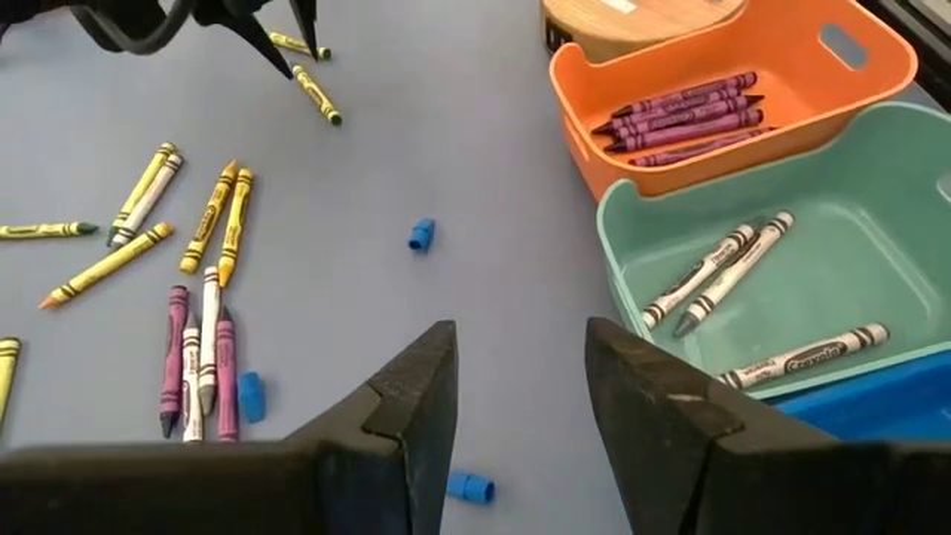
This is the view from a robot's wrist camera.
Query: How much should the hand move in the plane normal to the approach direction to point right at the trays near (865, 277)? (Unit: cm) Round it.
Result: Right 18 centimeters / down 3 centimeters.
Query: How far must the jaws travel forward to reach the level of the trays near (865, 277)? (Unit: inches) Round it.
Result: About 5 inches.
